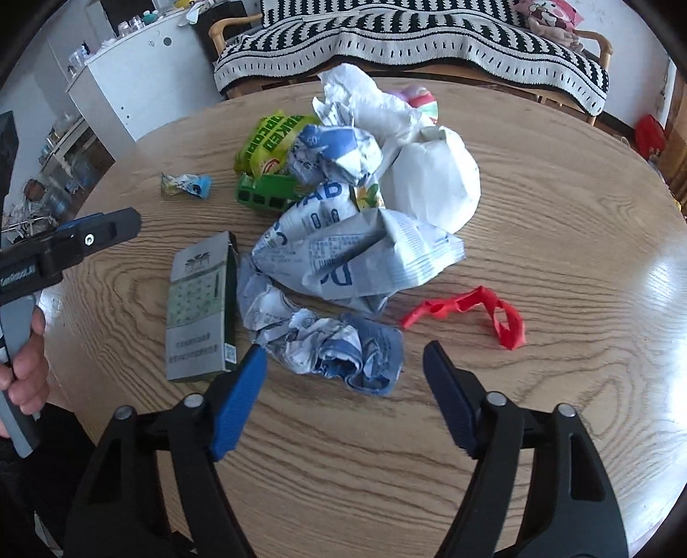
the surface at x=444, y=380/the surface at x=325, y=65 closer to camera = the surface at x=444, y=380
depth reading for the surface at x=205, y=267 = 6.6 inches
the surface at x=211, y=213 camera range = 8.4 inches
the surface at x=488, y=215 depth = 6.4 inches
the surface at x=331, y=262 observed depth = 4.8 inches
the surface at x=460, y=233 camera distance = 6.3 inches
est. distance the surface at x=460, y=233 to the surface at x=205, y=267 = 6.9 inches
